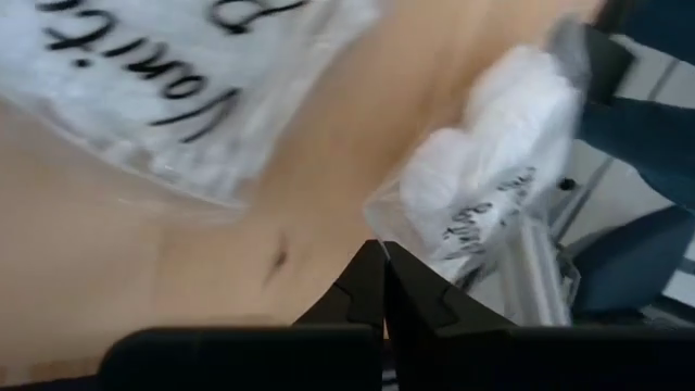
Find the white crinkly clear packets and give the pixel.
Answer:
(494, 163)

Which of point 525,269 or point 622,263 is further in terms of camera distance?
point 622,263

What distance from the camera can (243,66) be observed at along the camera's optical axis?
7.9cm

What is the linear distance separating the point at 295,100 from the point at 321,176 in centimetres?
3.8

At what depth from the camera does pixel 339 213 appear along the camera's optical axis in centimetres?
14.2

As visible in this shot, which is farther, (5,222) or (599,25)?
(599,25)

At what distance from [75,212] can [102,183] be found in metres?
0.013

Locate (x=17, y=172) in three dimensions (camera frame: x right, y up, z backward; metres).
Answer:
(-0.086, 0.007, -0.090)

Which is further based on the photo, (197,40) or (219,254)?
(219,254)

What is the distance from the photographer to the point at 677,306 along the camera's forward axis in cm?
118.1

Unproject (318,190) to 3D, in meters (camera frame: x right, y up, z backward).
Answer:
(-0.012, 0.003, -0.132)

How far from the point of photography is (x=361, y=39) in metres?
0.108

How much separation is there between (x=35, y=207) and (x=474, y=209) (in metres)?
0.147

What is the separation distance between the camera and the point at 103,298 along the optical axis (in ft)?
0.385

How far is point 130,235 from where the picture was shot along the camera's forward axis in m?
0.110

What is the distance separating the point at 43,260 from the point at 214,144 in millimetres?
68

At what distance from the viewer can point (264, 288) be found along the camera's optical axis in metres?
0.145

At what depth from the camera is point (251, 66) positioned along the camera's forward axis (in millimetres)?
80
